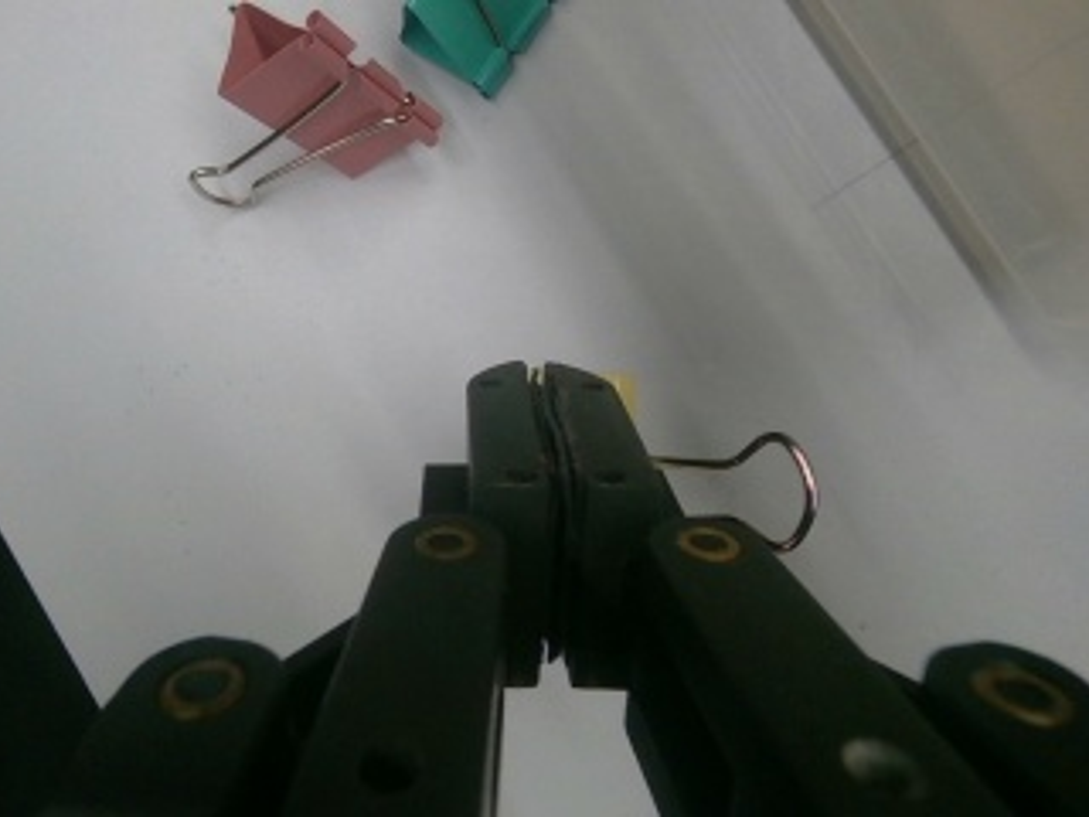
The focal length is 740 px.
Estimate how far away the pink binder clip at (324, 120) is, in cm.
16.0
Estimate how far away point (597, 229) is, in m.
0.180
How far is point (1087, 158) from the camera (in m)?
0.172
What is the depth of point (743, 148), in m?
0.178
